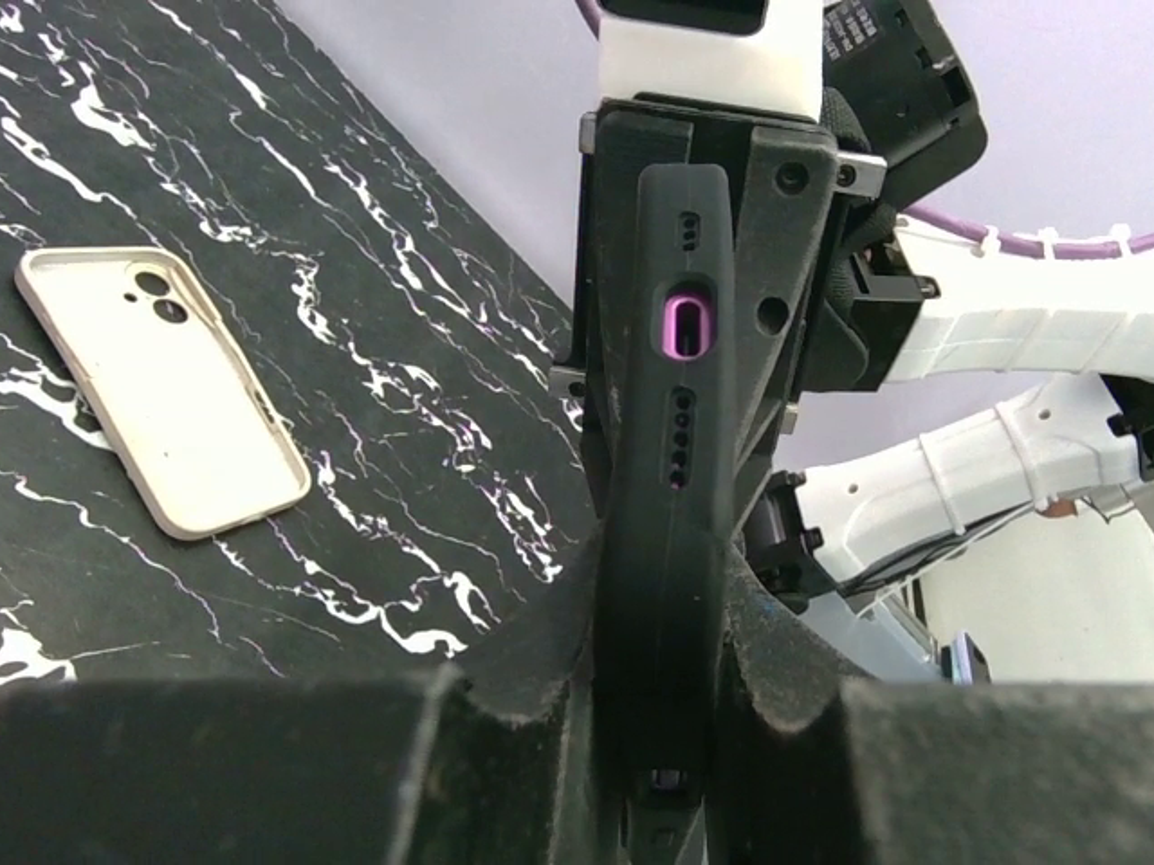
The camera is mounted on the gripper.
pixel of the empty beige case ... (166,388)
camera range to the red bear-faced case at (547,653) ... not visible
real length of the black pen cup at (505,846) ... not in the image
